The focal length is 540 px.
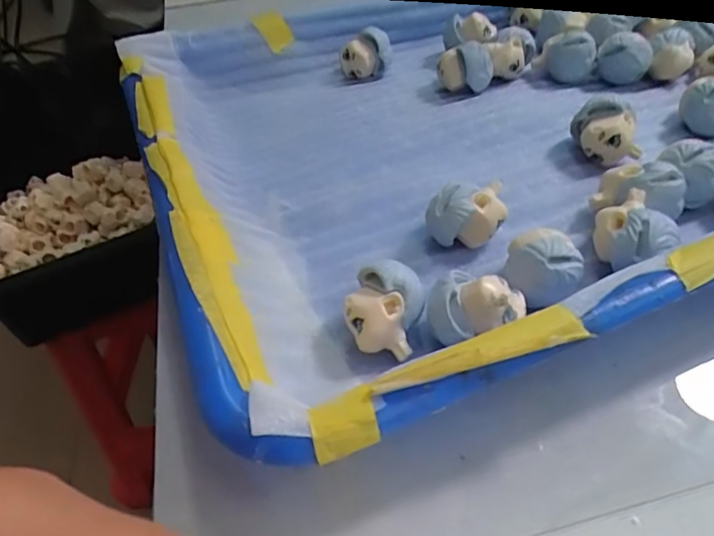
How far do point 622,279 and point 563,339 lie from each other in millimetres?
31

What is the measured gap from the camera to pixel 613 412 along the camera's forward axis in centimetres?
15.3

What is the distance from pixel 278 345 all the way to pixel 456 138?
135 mm

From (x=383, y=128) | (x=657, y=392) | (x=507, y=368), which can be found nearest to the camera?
(x=507, y=368)

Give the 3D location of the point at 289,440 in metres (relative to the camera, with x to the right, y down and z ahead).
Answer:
(-0.015, 0.039, 0.121)

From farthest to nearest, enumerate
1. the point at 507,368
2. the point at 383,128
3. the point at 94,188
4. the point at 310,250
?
1. the point at 94,188
2. the point at 383,128
3. the point at 310,250
4. the point at 507,368

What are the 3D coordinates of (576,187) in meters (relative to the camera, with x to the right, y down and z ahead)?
(0.088, -0.032, 0.214)

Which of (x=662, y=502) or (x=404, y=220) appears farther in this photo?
(x=404, y=220)

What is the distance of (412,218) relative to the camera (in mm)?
208

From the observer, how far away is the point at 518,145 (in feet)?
0.76

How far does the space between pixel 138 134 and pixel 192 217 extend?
0.07 m

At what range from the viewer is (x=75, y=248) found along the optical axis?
1.574 ft

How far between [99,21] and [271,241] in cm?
75.9

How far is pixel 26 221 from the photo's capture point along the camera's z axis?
51.6 cm

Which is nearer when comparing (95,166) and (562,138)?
(562,138)

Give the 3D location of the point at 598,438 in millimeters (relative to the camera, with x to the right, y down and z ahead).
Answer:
(66, 47, 147)

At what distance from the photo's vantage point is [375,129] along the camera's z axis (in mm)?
253

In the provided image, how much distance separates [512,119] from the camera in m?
0.24

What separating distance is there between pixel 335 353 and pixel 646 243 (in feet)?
0.34

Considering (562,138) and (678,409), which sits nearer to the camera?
(678,409)

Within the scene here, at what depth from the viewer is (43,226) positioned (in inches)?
19.68

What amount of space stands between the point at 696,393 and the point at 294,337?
0.12 meters

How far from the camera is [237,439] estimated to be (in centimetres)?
12.3
